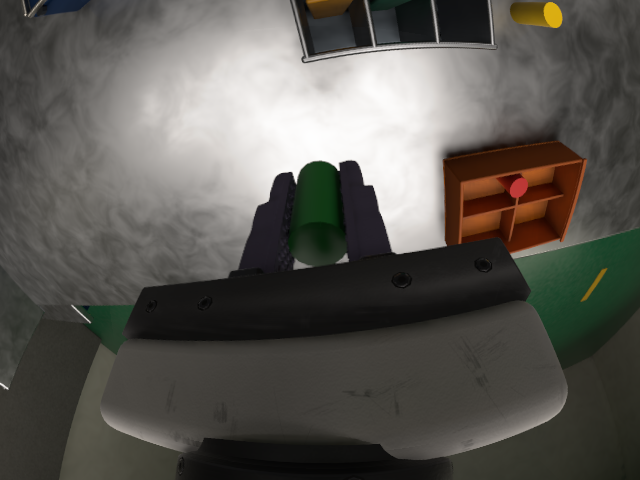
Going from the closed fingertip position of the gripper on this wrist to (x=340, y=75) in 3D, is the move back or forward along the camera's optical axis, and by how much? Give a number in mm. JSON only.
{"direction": "forward", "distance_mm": 76}

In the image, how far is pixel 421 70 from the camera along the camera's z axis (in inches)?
8.49

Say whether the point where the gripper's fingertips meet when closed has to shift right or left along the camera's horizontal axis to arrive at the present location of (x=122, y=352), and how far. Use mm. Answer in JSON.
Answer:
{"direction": "left", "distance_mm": 54}

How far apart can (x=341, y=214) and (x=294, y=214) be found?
2.0cm

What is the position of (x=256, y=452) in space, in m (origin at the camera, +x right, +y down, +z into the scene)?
(-0.010, 0.034, 0.033)

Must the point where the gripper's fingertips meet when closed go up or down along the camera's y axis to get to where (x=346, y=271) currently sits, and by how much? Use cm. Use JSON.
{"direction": "down", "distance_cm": 4.0}

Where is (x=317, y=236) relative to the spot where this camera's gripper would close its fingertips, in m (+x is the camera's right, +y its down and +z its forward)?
(0.000, 0.031, -0.041)

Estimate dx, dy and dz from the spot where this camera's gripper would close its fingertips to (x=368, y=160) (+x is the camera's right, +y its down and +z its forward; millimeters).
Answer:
(53, -54, 136)

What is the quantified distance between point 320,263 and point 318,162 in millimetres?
57

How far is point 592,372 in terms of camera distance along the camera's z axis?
3717 mm

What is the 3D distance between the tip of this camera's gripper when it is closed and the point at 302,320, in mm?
104

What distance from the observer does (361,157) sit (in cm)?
28.3

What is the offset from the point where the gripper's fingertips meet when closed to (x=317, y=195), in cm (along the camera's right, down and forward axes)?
(0.0, 1.3, -3.2)

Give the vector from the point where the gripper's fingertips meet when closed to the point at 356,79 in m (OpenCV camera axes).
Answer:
(0.035, -0.120, 0.078)

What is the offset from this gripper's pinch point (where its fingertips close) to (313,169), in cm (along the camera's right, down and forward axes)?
(-0.3, -0.4, -1.3)

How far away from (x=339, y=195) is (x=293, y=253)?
0.035 meters

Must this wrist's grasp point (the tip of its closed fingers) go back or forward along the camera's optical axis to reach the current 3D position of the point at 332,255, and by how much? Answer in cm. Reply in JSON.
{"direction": "back", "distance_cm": 3.4}

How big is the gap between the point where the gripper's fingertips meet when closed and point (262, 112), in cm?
15.0

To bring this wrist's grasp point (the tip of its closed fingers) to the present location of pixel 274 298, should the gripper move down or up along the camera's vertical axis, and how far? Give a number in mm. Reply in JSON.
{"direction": "down", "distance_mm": 47}

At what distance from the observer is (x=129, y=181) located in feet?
0.977
